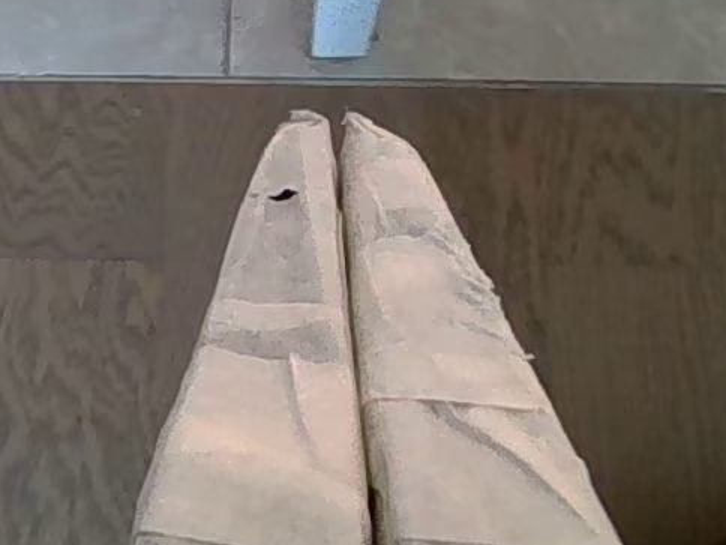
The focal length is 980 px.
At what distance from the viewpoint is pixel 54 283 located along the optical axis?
661 mm

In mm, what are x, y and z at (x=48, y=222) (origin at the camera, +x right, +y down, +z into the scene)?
(-223, -34, 669)

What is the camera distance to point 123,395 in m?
0.65

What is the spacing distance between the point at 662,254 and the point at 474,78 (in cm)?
18.1

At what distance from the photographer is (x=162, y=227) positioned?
0.68 m

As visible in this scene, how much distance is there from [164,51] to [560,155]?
29.9 cm

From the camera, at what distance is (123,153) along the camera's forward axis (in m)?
0.69

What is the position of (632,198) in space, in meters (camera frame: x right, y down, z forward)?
(0.189, -0.054, 0.723)

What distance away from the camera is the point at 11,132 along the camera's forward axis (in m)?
0.68

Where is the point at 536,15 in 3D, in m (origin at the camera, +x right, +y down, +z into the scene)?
(0.127, -0.193, 0.741)

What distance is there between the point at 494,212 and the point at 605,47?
0.15 m

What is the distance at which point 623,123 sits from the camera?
0.73 m

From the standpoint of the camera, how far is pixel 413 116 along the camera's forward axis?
0.71m

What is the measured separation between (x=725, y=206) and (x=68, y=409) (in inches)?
18.99

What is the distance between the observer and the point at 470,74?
727 millimetres

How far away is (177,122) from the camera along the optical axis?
2.284ft

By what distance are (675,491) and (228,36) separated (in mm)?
443
